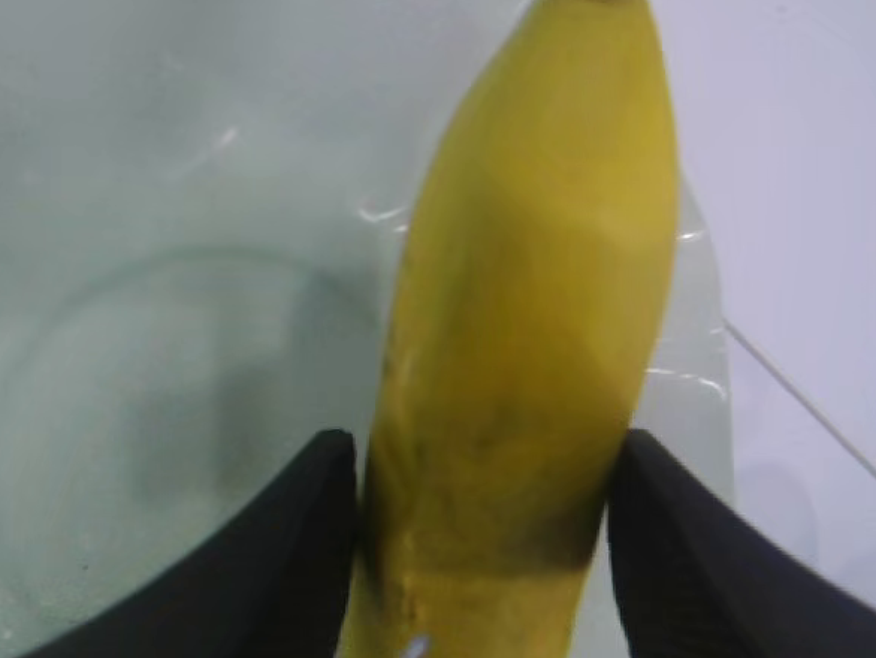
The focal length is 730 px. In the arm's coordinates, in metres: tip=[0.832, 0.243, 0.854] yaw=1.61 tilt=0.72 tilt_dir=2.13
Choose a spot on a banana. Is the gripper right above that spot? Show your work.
Banana: pixel (522, 329)
Going straight down, the gripper lands at: (484, 483)
Offset right in the image ≈ -0.014 m, ignoring height (the point only appears right of the landing spot because of the viewpoint)
Offset up in the image ≈ 0.028 m
Image right, in the arm's axes = (cos(yaw), sin(yaw)) = (cos(1.61), sin(1.61)) = (-0.039, 0.999)
Image up, in the arm's axes = (-sin(yaw), cos(yaw)) = (-0.999, -0.039)
Move = offset right × image right + offset up × image up = -0.014 × (-0.039, 0.999) + 0.028 × (-0.999, -0.039) = (-0.027, -0.015) m
Target = tip + move = (0.832, 0.243) + (-0.027, -0.015) = (0.805, 0.228) m
Distance to move = √((-0.027)² + (-0.015)²) = 0.031 m
Lined up (within 0.02 m)? 0.031 ≥ 0.02, so no
